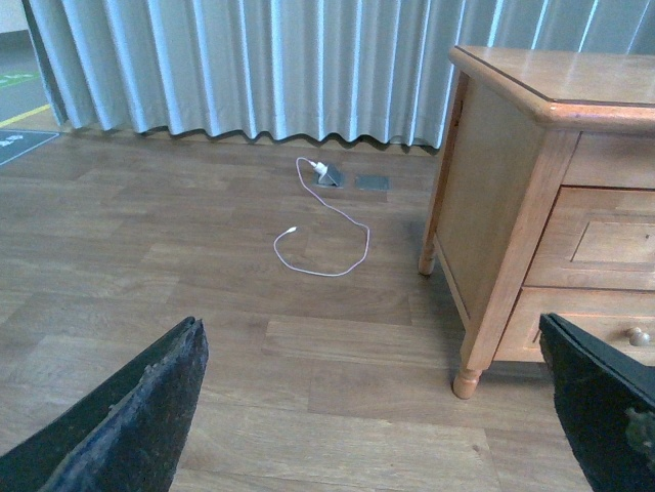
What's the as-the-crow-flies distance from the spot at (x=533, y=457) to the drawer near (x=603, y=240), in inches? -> Estimated: 13.9in.
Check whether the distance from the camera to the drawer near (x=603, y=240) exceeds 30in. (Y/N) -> N.
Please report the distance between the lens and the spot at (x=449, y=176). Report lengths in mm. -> The spot at (x=449, y=176) sits about 822mm away.
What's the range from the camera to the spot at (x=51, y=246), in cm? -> 108.5cm from the camera.
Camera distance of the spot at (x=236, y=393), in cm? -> It's roughly 71.7cm from the lens.
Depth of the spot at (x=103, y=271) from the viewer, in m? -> About 1.003m from the camera.
